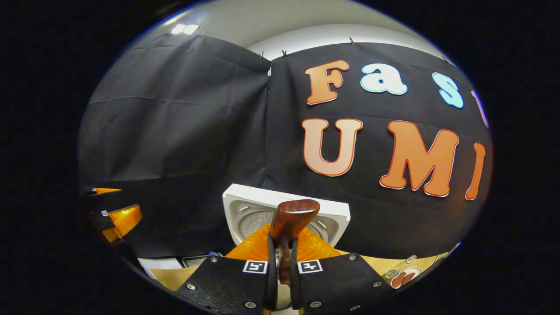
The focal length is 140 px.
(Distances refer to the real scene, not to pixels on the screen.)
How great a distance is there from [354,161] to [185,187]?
797 mm

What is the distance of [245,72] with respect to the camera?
0.776 m

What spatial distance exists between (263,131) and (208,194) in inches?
22.74

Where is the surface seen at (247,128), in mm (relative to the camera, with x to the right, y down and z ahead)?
(-205, -225, 834)

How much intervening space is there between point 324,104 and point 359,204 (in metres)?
0.593

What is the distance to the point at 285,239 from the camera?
90 mm

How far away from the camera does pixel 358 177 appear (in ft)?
1.826

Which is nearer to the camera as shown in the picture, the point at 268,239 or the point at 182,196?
the point at 268,239

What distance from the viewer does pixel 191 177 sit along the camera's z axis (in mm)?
568

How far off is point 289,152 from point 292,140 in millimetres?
82

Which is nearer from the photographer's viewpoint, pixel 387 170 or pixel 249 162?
pixel 387 170

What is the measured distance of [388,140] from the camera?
45.1cm

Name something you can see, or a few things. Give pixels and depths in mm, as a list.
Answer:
- wooden spoon (286, 227): 84 mm

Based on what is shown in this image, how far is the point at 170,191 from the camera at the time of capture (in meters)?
0.480

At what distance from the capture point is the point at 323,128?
0.680m

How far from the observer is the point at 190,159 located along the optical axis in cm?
55.7

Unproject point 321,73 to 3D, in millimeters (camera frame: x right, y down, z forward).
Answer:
(240, -589, 655)
